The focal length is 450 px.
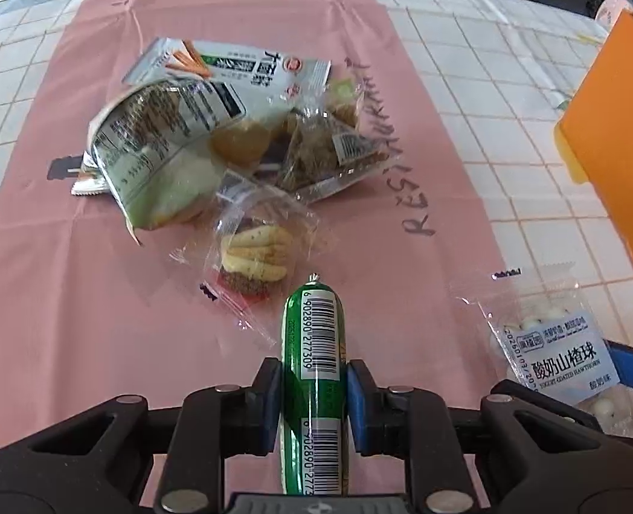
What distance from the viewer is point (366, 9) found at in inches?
14.69

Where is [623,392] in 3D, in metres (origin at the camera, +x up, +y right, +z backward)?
(-0.075, 0.170, -0.199)

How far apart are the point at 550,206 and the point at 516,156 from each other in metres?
0.046

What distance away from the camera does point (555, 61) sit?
379 millimetres

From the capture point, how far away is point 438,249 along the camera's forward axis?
23.4cm

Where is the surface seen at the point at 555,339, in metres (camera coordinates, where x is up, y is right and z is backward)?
(-0.036, 0.104, -0.174)

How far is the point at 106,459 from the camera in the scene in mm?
67

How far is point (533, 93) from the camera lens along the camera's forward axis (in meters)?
0.337

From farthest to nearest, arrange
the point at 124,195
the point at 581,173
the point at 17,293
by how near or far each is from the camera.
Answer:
the point at 581,173 → the point at 17,293 → the point at 124,195

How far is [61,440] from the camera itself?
0.074m

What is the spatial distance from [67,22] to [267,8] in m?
0.191

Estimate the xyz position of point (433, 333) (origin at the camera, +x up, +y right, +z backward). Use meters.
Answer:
(-0.036, 0.055, -0.207)

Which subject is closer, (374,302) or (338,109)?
(374,302)

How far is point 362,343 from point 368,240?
2.25 inches

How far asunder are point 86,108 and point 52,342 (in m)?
0.170

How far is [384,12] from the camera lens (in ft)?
1.224

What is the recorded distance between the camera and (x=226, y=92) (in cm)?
19.5

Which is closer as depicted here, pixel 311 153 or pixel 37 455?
pixel 37 455

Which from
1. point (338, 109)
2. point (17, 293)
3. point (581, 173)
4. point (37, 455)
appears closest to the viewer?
point (37, 455)

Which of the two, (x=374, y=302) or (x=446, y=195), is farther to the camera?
(x=446, y=195)

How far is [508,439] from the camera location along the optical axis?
0.077 m

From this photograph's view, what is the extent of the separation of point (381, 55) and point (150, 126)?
21.6 centimetres

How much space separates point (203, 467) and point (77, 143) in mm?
251
